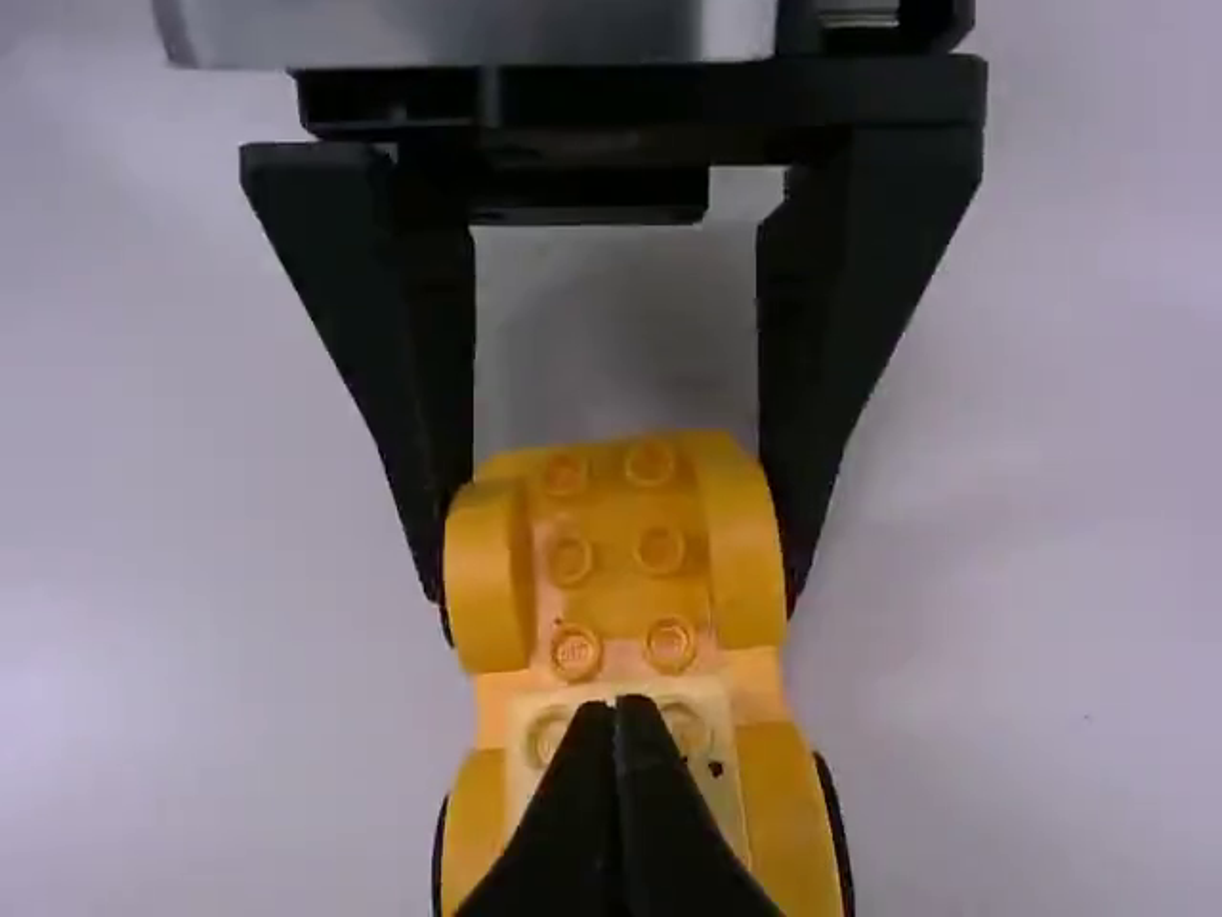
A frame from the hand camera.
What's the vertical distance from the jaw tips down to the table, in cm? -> around 4.4 cm
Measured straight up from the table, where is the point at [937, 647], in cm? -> around 0.0 cm
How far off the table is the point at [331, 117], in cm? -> around 7.9 cm
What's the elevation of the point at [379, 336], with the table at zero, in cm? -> around 5.6 cm
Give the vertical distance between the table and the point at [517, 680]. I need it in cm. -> around 2.7 cm
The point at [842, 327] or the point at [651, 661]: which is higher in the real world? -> the point at [842, 327]
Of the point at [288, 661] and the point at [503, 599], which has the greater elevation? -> the point at [503, 599]
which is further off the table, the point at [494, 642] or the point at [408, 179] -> the point at [408, 179]
